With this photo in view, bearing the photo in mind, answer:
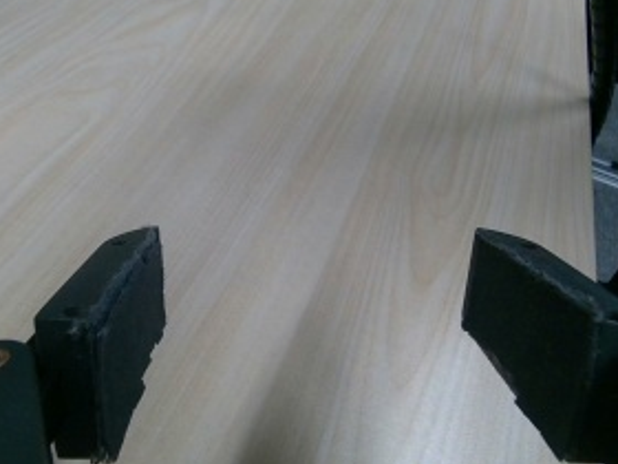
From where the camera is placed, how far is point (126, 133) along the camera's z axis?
0.210 meters

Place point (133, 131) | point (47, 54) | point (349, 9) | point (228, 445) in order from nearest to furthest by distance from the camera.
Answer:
point (228, 445) → point (133, 131) → point (47, 54) → point (349, 9)

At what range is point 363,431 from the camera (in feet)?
0.496

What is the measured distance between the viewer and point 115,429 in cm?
7.3

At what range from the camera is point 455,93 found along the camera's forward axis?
0.900 feet

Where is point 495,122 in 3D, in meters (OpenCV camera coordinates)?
(0.099, -0.059, 0.264)

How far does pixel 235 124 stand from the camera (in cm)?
22.6

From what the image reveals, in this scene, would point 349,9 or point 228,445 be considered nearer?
point 228,445

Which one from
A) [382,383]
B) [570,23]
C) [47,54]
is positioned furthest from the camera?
[570,23]

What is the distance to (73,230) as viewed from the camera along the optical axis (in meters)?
0.175

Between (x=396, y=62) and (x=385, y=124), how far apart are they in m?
0.059

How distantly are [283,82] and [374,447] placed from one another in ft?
0.595

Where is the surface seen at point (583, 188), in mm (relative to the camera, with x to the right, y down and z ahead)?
(133, -21, 242)

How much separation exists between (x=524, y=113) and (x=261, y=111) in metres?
0.147

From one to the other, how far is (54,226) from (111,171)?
0.113 feet

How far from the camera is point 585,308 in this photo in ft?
0.239

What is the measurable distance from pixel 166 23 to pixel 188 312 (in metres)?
0.185

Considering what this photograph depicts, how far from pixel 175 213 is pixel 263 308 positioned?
0.054 meters

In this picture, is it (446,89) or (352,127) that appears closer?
(352,127)

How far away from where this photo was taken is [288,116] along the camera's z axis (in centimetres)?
23.7

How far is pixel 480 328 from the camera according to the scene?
0.101 metres

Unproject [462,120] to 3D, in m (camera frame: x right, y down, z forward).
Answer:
(0.081, -0.059, 0.260)

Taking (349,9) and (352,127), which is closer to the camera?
(352,127)
